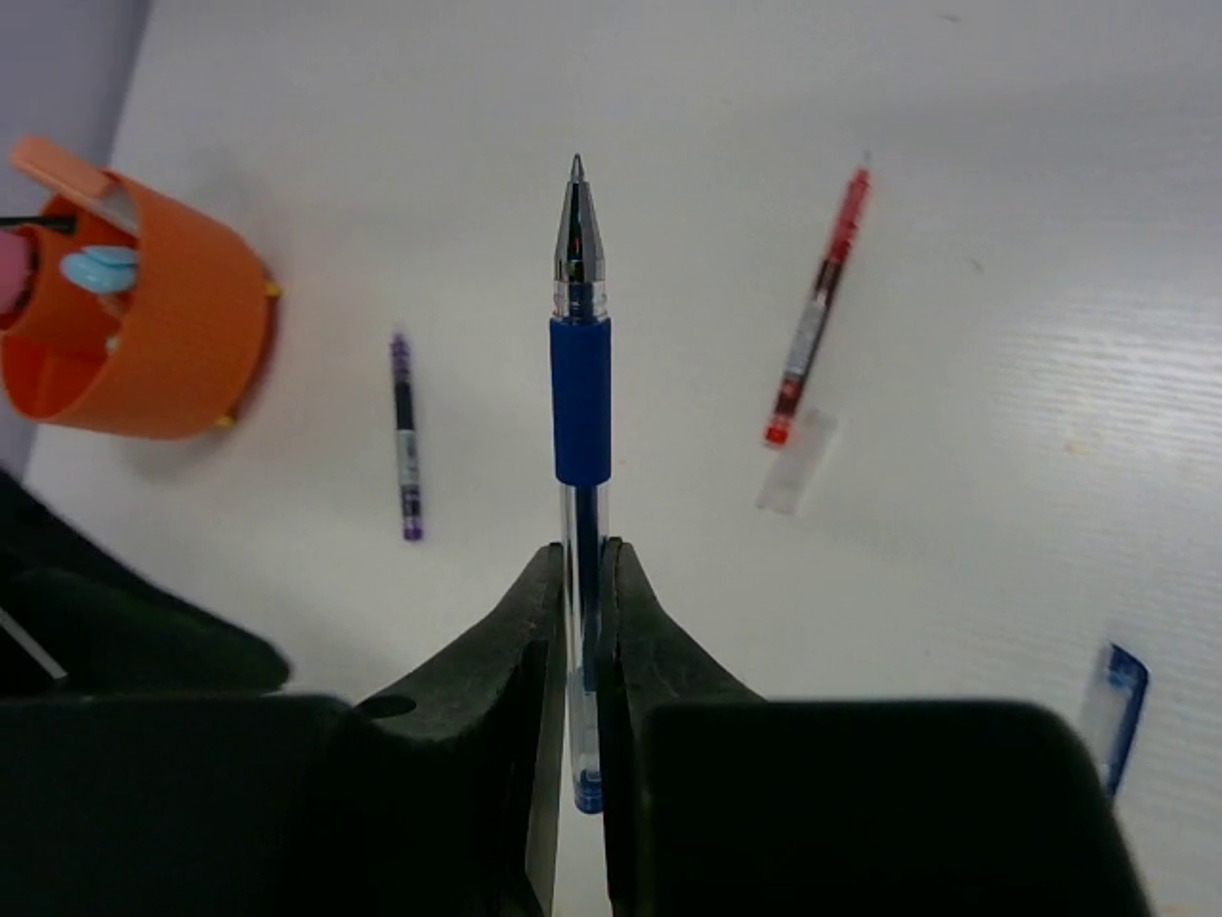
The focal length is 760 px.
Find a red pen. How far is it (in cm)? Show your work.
Location: (821, 300)
Edges: (771, 445), (868, 158)
Apparent size = √((868 − 771)² + (445 − 158)²) = 303 px
Real size ≈ 12.5 cm
Depth = focal length × real size ÷ apparent size = 760 × 12.5 ÷ 303 = 31.4 cm
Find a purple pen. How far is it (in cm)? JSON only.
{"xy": [401, 358], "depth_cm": 41.3}
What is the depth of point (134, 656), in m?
0.20
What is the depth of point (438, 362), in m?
0.40
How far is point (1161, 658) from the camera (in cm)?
23.8
